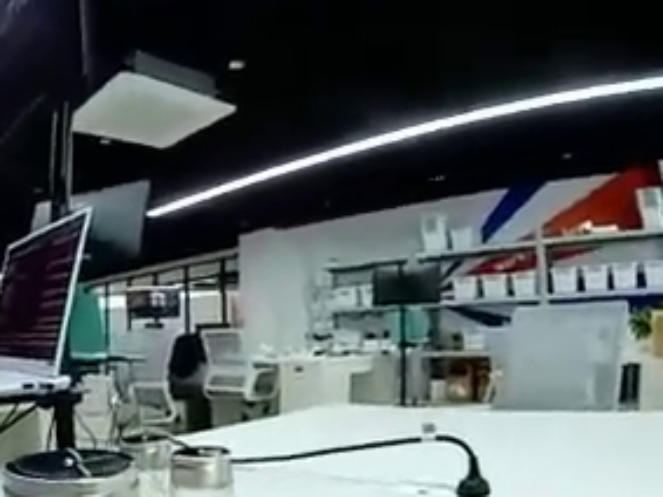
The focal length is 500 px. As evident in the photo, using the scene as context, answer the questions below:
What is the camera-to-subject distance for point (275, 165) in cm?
445.0

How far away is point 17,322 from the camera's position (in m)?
0.68

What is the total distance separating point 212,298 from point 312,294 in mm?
1106

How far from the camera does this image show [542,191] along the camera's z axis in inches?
193.94

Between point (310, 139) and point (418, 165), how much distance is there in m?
1.45

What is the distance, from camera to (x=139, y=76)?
2756 millimetres

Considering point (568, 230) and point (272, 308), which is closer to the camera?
point (568, 230)

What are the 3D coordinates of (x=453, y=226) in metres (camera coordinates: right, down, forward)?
(1.379, -0.277, 5.476)

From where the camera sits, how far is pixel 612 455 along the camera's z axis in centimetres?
56.5

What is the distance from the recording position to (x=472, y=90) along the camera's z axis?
3812 millimetres

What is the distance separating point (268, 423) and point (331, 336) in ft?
14.23

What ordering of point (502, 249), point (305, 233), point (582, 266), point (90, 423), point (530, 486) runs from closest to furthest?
1. point (530, 486)
2. point (90, 423)
3. point (582, 266)
4. point (502, 249)
5. point (305, 233)

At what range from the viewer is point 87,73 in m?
0.53

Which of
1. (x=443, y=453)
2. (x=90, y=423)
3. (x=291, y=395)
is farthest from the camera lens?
(x=291, y=395)

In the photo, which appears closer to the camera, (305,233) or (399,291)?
(399,291)

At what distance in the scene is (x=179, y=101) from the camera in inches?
122.94

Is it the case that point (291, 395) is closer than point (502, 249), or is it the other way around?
point (291, 395)

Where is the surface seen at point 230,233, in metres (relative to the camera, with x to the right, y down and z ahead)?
(-1.120, -0.177, 5.474)

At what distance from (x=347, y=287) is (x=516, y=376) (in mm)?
3942

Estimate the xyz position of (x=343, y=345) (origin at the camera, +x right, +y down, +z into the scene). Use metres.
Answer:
(0.136, 1.023, 5.213)

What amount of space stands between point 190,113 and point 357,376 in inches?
93.14

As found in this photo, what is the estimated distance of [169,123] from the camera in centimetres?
340.5

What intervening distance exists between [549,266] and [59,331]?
485.0cm
